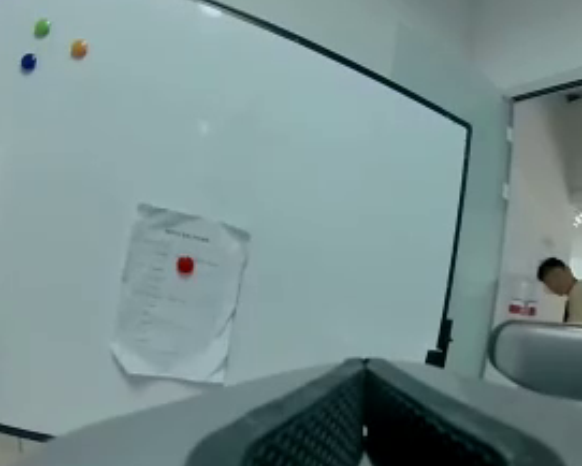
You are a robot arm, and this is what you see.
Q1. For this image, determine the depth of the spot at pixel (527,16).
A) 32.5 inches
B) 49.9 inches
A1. B) 49.9 inches

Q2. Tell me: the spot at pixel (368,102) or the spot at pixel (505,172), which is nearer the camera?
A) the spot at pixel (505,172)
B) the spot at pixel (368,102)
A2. B) the spot at pixel (368,102)

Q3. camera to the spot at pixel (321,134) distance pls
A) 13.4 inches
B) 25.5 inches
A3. B) 25.5 inches

